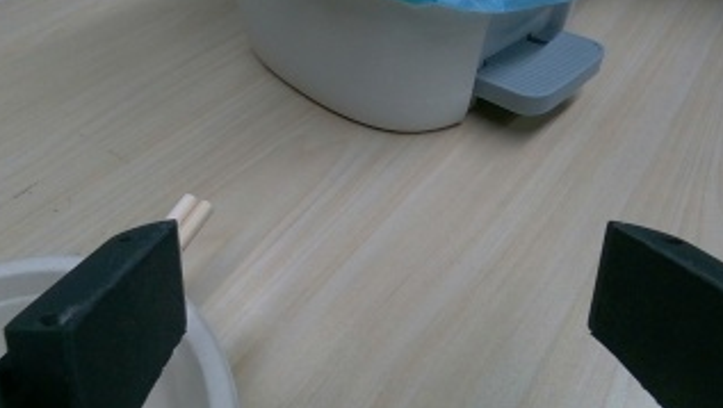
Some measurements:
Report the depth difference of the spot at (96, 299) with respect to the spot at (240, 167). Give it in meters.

-0.180m

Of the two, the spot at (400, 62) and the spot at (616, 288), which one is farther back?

The spot at (400, 62)

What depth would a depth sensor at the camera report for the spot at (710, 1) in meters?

0.350m

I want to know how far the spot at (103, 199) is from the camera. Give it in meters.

0.233m

